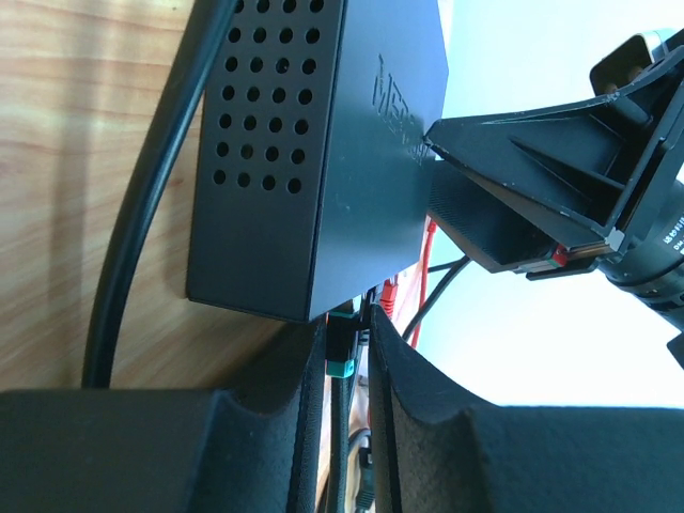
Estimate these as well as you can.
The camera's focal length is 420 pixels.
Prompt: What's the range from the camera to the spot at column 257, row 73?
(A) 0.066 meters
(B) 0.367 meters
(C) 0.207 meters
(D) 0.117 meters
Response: (A)

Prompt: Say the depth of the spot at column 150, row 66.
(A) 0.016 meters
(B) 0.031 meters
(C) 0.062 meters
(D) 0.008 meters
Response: (C)

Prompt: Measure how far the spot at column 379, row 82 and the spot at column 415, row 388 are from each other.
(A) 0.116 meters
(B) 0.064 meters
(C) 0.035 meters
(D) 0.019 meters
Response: (B)

